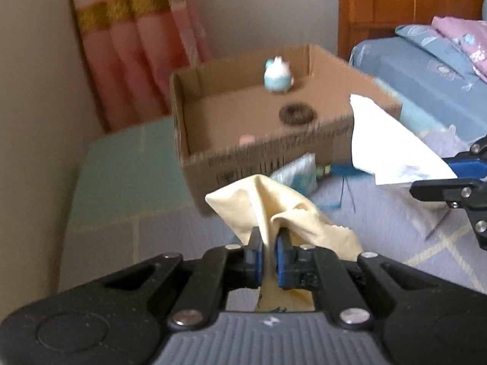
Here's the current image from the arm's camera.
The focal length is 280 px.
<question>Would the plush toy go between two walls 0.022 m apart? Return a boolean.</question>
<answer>False</answer>
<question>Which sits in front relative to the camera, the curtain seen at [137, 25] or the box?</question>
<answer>The box.</answer>
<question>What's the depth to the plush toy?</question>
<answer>0.434 m.</answer>
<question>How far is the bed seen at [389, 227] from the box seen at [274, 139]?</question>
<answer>0.146 m.</answer>
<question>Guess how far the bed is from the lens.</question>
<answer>0.268 m.</answer>
